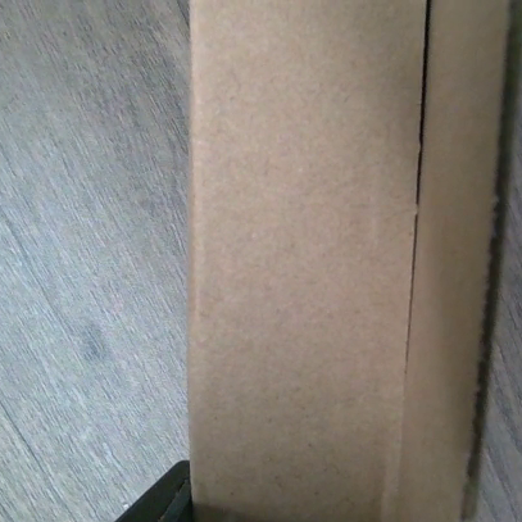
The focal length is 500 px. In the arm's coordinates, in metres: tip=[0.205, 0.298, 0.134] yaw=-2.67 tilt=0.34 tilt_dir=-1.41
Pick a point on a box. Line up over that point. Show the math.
Box: at (349, 159)
Where the gripper would land: (294, 488)
Offset right in the image ≈ 0.006 m
Offset up in the image ≈ 0.058 m
Image right, in the arm's axes = (cos(yaw), sin(yaw)) = (cos(-2.67), sin(-2.67)) = (-0.891, -0.454)
Image up, in the arm's axes = (-sin(yaw), cos(yaw)) = (0.454, -0.891)
Move = offset right × image right + offset up × image up = 0.006 × (-0.891, -0.454) + 0.058 × (0.454, -0.891) = (0.021, -0.054) m
Goal = tip + move = (0.205, 0.298) + (0.021, -0.054) = (0.226, 0.244) m
Distance to move = √(0.021² + (-0.054)²) = 0.058 m
Lined up to begin with (within 0.02 m)? 0.058 ≥ 0.02, so no
